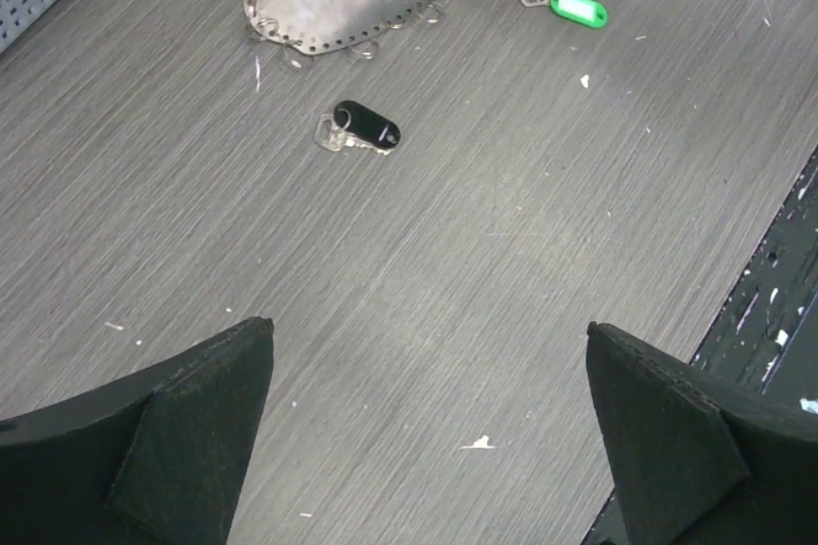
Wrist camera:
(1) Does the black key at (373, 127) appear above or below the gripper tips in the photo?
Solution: above
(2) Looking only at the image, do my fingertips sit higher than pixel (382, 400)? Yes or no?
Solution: yes
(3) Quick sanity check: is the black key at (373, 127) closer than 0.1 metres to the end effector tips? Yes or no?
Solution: no
